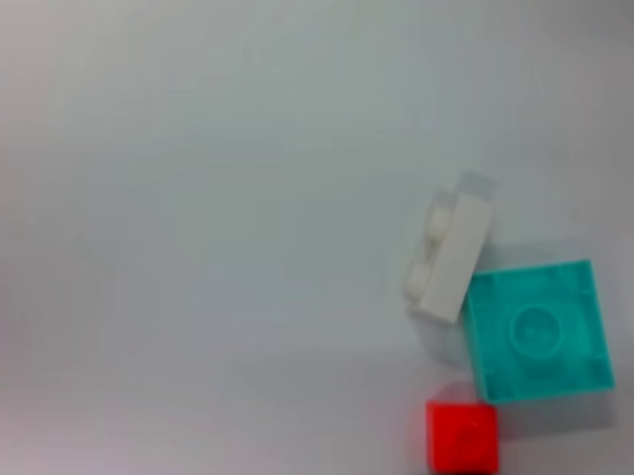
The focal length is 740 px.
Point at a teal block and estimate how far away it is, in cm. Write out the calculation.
Pixel: (536, 330)
Edges: (467, 341), (603, 322)
Apparent span = √((603 - 467)² + (341 - 322)²) = 137 px
Actual span ≈ 3.3 cm
Depth = focal length × actual span / apparent span = 740 × 3.3 / 137 = 17.8 cm
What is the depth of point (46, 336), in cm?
19.3
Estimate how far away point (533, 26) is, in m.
0.209
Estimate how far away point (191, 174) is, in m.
0.201
